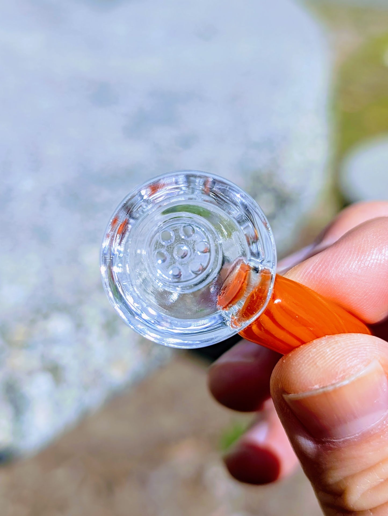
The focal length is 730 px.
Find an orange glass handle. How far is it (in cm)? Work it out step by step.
Pixel: (298, 318)
Edges: (239, 333), (362, 322)
Apparent size = √((362 - 239)² + (333 - 322)²) = 123 px
Physical size ≈ 2.0 cm
Distance = focal length × physical size / apparent size = 730 × 2.0 / 123 = 11.9 cm
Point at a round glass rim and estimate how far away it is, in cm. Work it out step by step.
Pixel: (143, 322)
Edges: (149, 339), (223, 178)
Apparent size = √((223 - 149)² + (339 - 178)²) = 177 px
Physical size ≈ 2.8 cm
Distance = focal length × physical size / apparent size = 730 × 2.8 / 177 = 11.5 cm
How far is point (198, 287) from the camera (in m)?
0.12
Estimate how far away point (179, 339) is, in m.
0.12
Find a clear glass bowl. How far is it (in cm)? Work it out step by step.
Pixel: (188, 258)
Edges: (153, 340), (221, 178)
Apparent size = √((221 - 153)² + (340 - 178)²) = 176 px
Physical size ≈ 2.8 cm
Distance = focal length × physical size / apparent size = 730 × 2.8 / 176 = 11.6 cm
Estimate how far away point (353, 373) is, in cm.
11.7
